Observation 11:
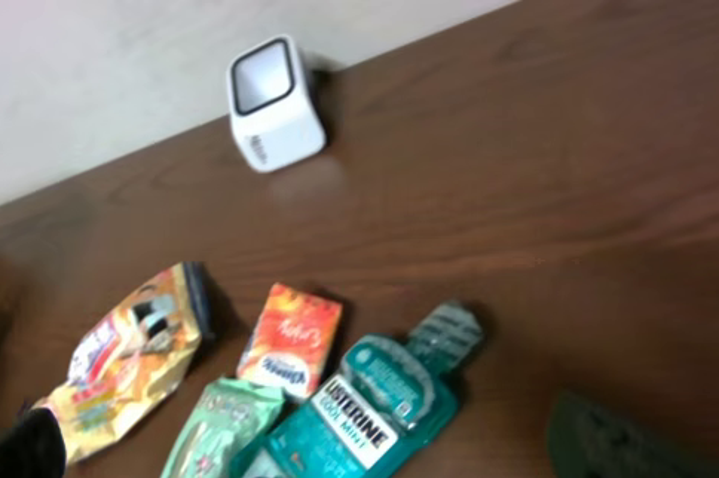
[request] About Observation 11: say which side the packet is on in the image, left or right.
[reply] left
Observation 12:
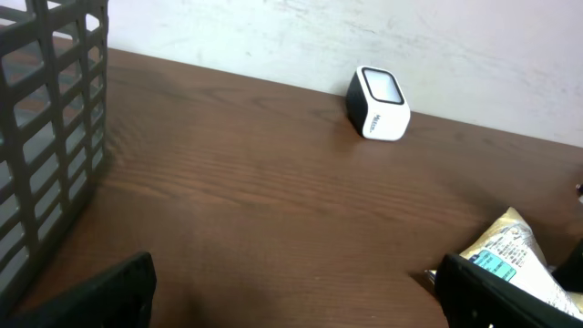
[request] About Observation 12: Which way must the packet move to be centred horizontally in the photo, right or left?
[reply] left
